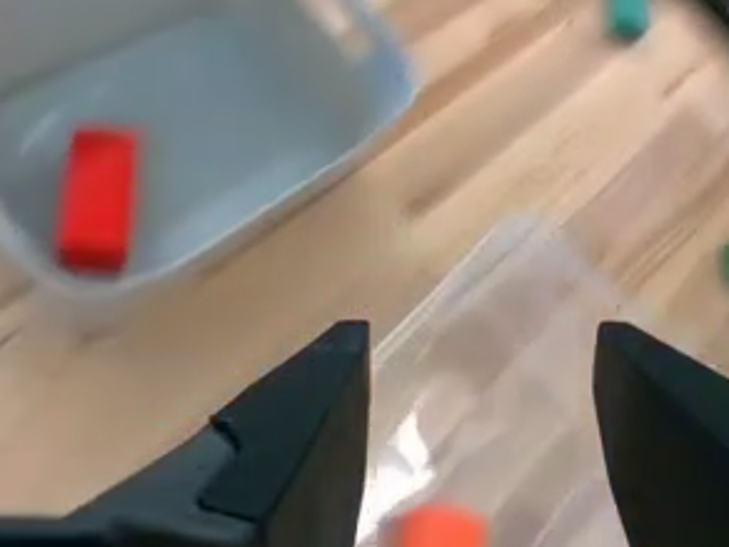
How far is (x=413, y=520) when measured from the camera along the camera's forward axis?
36.2cm

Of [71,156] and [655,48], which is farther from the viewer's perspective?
[655,48]

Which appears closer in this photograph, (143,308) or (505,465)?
(143,308)

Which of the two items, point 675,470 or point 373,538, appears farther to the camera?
point 373,538

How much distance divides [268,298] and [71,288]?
0.12 metres

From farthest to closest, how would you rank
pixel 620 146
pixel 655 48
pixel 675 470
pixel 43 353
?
pixel 655 48 → pixel 620 146 → pixel 43 353 → pixel 675 470

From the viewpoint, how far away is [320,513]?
0.244 ft

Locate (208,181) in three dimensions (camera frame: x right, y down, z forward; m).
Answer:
(-0.079, -0.047, 0.416)

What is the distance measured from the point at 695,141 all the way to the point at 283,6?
0.30 metres

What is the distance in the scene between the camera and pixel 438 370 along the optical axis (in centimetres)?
42.1

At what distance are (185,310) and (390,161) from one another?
0.475ft

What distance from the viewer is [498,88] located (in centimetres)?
50.3

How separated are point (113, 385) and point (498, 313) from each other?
7.89 inches

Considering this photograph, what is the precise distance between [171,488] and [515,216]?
42.3 cm

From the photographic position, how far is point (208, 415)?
0.38 m

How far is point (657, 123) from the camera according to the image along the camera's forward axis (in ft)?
1.77

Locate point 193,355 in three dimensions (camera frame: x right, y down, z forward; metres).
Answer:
(-0.079, 0.038, 0.385)

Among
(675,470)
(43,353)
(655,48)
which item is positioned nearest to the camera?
(675,470)

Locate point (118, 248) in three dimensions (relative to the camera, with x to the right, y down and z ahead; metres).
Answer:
(-0.106, -0.011, 0.360)

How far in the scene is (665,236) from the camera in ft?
1.66

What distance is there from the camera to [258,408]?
0.08 metres

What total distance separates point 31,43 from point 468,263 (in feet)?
0.80

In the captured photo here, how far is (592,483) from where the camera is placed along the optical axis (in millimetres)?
425
